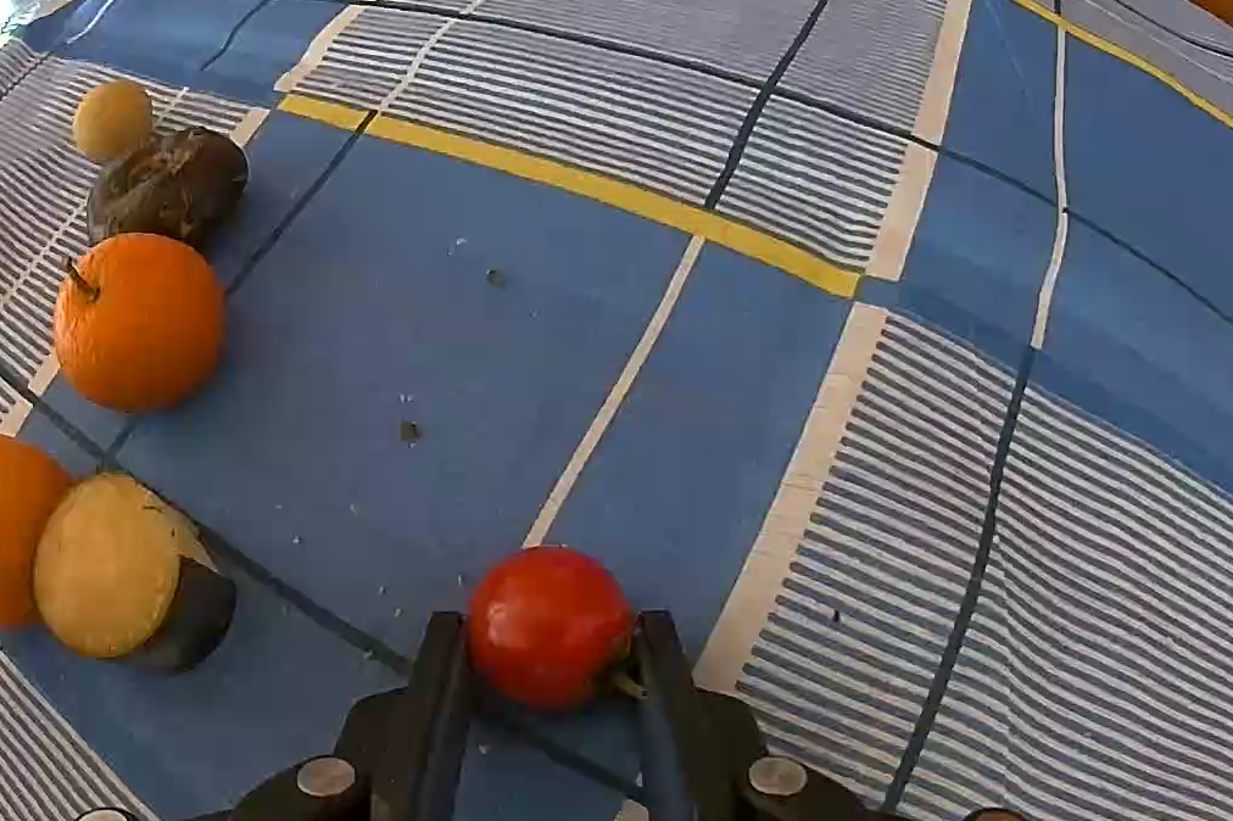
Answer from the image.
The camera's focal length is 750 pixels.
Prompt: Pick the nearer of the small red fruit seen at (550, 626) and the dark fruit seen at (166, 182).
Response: The small red fruit.

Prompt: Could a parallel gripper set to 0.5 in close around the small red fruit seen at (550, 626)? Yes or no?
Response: No.

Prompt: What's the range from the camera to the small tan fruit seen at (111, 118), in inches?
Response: About 7.1 in.

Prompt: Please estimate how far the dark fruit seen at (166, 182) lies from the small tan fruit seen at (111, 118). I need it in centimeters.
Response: About 5.9 cm.

